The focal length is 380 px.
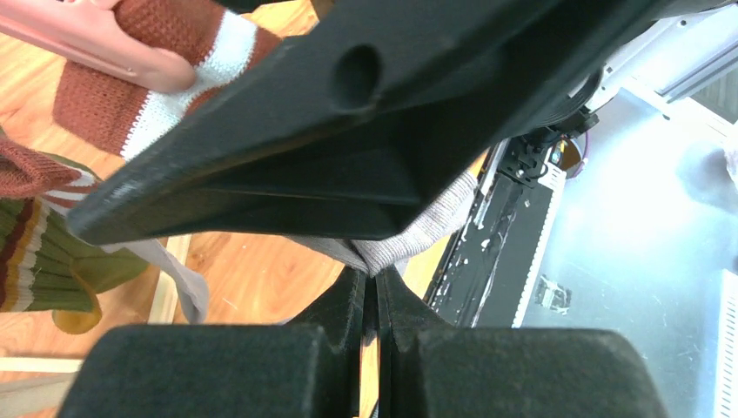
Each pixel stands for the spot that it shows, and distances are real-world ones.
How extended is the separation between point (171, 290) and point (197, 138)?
1.435 feet

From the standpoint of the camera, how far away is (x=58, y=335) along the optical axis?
396 millimetres

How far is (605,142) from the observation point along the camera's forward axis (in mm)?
696

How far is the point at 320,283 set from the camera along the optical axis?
19.04 inches

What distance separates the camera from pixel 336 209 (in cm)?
10.3

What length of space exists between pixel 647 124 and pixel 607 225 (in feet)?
0.890

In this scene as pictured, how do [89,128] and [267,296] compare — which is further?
[267,296]

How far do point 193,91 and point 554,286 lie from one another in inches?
23.00

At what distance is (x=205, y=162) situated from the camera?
0.064m

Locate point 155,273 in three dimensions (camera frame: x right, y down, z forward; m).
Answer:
(-0.260, 0.071, 0.439)

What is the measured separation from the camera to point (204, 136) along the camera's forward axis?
2.49 inches

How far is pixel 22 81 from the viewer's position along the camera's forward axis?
475 millimetres

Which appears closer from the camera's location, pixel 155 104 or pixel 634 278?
pixel 155 104

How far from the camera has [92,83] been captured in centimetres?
8.4

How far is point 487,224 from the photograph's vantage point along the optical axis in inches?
22.61

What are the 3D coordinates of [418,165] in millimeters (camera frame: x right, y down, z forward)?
(10, -11, 86)

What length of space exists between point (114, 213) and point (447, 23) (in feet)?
0.236

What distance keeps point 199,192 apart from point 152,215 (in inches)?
0.48

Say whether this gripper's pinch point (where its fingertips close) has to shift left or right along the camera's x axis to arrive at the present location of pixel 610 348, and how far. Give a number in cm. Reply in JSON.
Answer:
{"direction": "right", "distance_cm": 2.2}

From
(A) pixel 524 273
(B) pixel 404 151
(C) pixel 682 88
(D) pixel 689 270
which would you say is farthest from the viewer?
(C) pixel 682 88

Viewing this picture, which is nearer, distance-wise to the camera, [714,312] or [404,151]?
[404,151]

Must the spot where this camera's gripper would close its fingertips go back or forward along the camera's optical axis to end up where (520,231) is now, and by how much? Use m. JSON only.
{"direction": "forward", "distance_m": 0.433}

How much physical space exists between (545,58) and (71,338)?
20.33 inches

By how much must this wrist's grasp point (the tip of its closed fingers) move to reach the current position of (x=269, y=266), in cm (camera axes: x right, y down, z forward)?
(-13.4, 4.9, 32.5)

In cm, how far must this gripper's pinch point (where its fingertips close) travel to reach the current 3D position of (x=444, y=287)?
39.5

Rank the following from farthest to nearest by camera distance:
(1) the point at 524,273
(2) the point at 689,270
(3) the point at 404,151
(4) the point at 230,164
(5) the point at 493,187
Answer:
(2) the point at 689,270 → (5) the point at 493,187 → (1) the point at 524,273 → (3) the point at 404,151 → (4) the point at 230,164

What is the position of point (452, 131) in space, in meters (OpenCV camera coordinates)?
(0.015, -0.015, 0.071)
